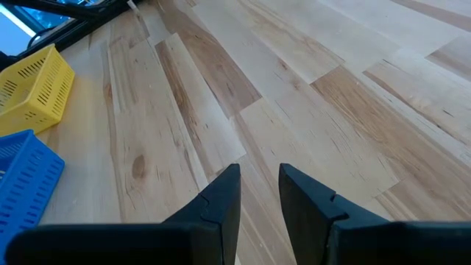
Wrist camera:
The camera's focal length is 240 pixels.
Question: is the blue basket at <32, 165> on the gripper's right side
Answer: no

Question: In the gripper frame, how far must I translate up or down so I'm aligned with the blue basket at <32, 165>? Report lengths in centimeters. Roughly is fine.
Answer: down: 7 cm

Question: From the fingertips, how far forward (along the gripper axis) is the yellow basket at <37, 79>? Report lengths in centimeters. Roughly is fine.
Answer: 26 cm

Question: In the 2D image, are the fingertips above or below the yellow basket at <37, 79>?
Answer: below

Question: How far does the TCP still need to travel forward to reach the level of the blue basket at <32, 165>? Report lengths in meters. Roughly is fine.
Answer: 0.14 m

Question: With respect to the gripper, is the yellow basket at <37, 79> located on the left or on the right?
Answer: left

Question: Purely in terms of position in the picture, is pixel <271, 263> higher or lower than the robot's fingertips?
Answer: lower

